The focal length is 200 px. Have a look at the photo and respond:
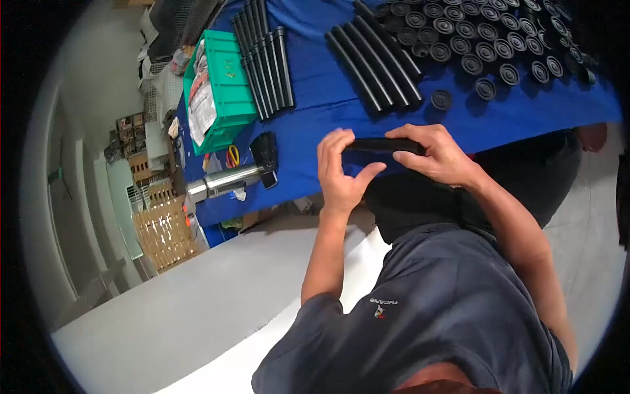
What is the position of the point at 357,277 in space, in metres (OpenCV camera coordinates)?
(0.124, 0.306, 0.749)

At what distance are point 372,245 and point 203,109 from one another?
0.835 m

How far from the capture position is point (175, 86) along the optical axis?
6.753 ft

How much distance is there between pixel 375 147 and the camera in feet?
1.231

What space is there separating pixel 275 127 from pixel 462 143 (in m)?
0.461

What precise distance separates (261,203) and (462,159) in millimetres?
625

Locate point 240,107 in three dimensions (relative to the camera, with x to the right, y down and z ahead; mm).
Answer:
(-244, -260, 489)

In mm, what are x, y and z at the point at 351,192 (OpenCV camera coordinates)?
(41, -12, 321)

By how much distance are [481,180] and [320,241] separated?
300 millimetres

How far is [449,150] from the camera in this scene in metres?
0.233

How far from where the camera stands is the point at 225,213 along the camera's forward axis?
2.947 feet

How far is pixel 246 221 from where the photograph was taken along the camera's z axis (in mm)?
1333

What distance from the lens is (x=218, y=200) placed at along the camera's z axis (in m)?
0.913

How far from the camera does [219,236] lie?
4.615 feet

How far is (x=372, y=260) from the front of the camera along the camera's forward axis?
0.808 metres

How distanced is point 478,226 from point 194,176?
1.525 m

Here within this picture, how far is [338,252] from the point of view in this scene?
37.6cm
